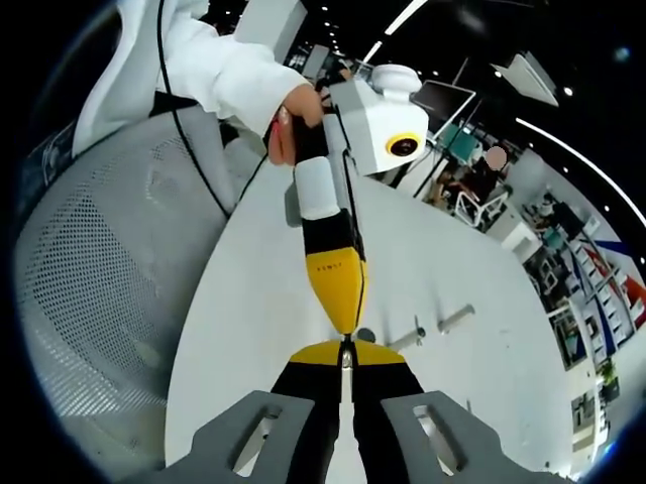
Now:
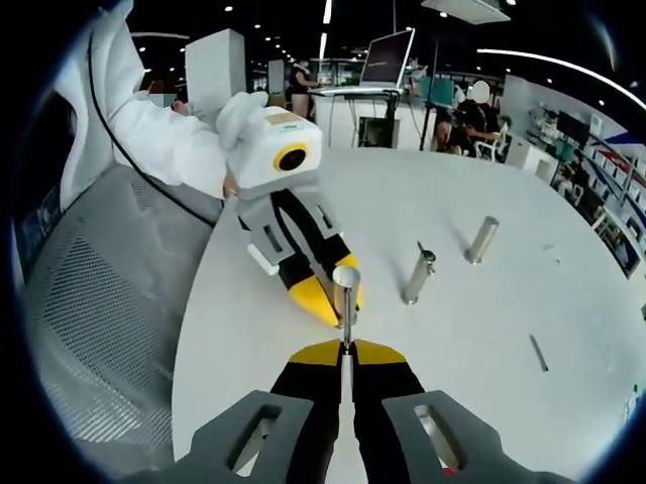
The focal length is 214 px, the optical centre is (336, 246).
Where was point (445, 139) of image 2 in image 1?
[446, 188]
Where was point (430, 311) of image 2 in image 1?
hidden
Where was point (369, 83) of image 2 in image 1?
hidden
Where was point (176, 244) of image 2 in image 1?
[188, 227]
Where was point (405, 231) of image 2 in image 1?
[399, 289]
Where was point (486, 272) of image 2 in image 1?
[450, 344]
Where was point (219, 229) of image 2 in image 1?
[235, 220]
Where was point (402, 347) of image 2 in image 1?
hidden
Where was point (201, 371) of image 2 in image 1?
[205, 376]
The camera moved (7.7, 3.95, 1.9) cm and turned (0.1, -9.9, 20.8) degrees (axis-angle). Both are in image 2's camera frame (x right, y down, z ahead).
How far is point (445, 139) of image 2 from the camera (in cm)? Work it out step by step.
In image 1: (446, 188)
Lens distortion: too large to triangulate
Estimated depth ≈ 178.7 cm
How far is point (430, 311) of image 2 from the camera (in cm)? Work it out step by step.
In image 1: hidden, so can't triangulate
Estimated depth ≈ 19.4 cm
